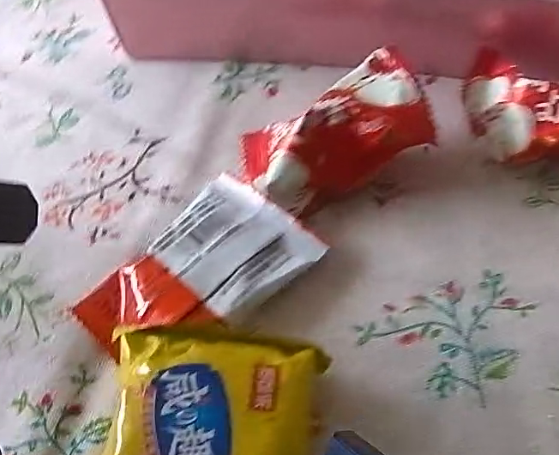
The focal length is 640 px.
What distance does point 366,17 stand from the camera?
0.802 ft

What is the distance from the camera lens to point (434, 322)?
19.2cm

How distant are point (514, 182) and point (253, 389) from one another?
0.429 feet

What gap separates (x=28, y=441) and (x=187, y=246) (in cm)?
8.0

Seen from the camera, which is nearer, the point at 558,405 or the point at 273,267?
the point at 558,405

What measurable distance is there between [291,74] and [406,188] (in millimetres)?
78

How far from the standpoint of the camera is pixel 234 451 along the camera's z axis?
0.130 meters

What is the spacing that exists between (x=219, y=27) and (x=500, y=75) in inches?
4.61

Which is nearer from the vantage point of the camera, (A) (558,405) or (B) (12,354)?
(A) (558,405)

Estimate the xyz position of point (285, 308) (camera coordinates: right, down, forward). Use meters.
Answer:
(0.002, 0.025, 0.201)

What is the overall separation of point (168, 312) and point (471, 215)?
108 mm

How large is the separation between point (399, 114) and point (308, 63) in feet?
0.265

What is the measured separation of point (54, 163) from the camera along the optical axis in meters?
0.253

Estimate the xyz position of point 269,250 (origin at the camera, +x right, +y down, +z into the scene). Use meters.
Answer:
(-0.003, 0.007, 0.202)

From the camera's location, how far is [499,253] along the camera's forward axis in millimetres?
204

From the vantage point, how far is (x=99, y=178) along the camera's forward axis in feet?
0.798

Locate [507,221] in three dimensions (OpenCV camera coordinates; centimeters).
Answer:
(7.9, -0.3, 21.2)

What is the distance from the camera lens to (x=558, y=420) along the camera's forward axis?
0.549 feet

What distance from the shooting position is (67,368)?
19.2 centimetres

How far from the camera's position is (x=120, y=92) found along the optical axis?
27.4 cm

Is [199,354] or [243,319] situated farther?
[243,319]
